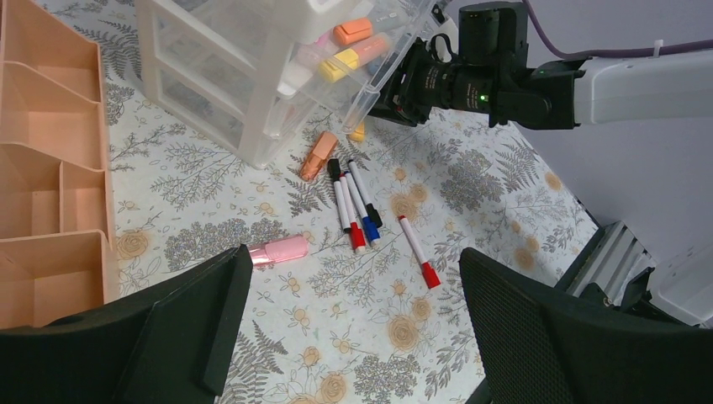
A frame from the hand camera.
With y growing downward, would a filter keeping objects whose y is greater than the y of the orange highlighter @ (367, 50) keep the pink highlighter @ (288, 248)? Yes
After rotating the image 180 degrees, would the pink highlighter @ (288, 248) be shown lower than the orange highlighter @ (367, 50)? No
